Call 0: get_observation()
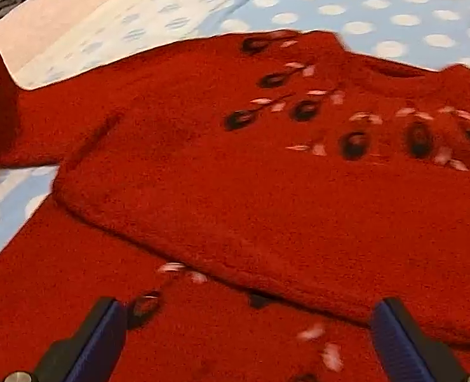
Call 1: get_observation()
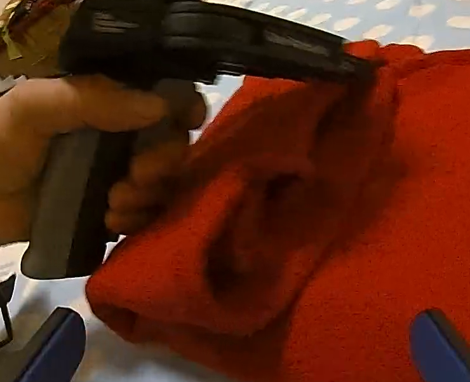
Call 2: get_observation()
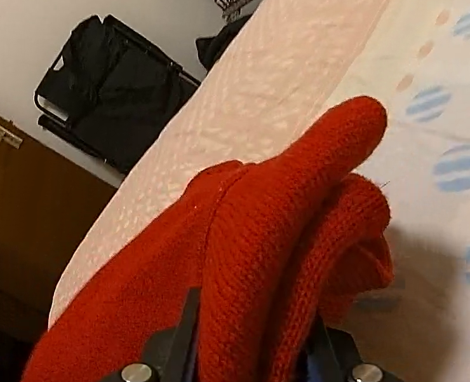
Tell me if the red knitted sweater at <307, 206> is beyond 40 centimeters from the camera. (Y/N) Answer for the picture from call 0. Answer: N
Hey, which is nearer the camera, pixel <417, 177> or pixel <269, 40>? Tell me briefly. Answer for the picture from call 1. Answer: Should be pixel <269, 40>.
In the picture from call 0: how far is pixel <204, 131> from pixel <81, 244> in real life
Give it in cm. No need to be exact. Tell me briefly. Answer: ~12 centimeters
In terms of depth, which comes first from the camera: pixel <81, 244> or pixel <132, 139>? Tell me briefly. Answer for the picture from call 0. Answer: Pixel <81, 244> is the nearer one.
